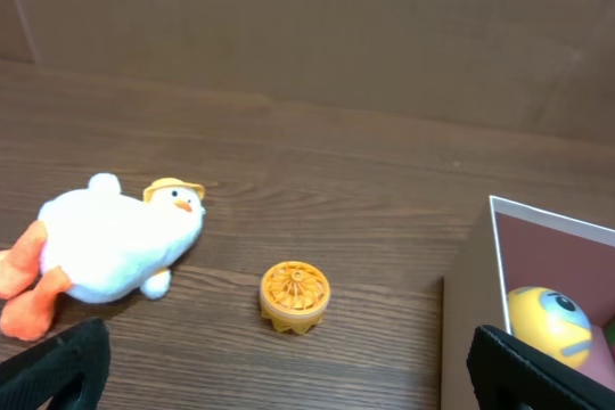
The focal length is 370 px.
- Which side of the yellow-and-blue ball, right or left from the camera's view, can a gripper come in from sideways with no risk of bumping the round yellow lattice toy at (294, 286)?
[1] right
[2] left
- 1
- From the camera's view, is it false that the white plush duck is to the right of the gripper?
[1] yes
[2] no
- 1
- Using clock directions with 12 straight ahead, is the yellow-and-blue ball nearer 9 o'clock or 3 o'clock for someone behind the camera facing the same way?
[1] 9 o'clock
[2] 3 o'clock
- 2
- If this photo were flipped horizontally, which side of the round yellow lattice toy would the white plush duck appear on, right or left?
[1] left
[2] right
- 2
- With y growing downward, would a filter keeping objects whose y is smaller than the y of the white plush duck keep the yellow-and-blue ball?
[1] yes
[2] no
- 2
